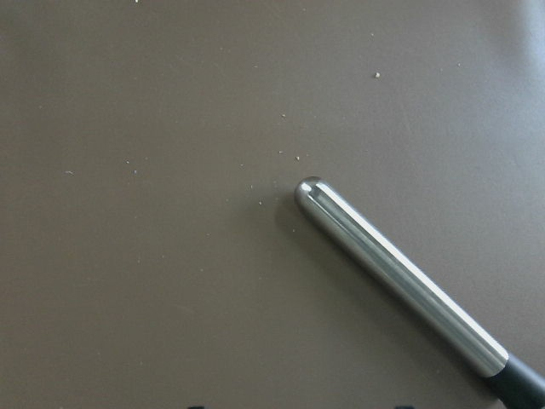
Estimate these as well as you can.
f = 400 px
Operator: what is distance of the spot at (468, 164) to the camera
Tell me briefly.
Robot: The spot at (468, 164) is at a depth of 31.2cm.
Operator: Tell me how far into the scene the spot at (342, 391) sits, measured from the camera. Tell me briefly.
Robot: The spot at (342, 391) appears at a camera distance of 24.6cm.
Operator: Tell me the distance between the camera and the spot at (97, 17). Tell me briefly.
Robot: The spot at (97, 17) lies at roughly 25.1cm from the camera.
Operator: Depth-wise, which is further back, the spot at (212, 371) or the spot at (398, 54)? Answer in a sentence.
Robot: Of the spot at (212, 371) and the spot at (398, 54), the one with the larger depth is the spot at (398, 54).
